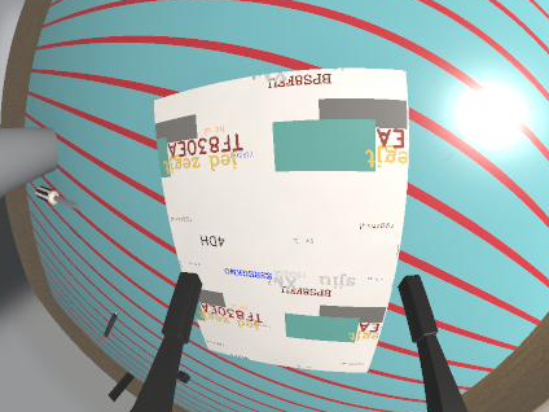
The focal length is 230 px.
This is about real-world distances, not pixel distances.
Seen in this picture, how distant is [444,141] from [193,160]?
0.127 m

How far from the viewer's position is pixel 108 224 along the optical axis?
6.62 inches

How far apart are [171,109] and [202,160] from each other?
0.035 m

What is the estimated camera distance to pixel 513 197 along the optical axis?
3.20 inches

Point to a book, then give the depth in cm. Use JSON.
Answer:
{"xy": [289, 210], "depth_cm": 11.0}

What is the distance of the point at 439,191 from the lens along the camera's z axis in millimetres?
96

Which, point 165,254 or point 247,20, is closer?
point 247,20

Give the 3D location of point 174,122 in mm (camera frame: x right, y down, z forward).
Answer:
(-54, -45, 112)

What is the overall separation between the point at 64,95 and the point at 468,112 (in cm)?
31.9

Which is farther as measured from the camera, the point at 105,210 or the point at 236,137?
the point at 105,210

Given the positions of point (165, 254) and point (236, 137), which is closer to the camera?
point (236, 137)

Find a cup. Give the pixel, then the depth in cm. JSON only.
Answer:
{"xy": [33, 158], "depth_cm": 13.7}

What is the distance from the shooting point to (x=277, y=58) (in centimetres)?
9.8

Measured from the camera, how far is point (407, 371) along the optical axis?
0.133 meters

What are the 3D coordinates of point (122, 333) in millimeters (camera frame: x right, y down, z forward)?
(-208, 171, 235)

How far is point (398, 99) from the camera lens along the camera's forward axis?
8.2cm

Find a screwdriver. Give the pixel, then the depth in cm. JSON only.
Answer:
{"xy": [53, 197], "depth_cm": 17.6}

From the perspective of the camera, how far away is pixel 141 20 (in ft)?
0.351

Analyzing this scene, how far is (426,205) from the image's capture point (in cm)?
10.0

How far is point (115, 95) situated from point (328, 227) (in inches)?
6.66
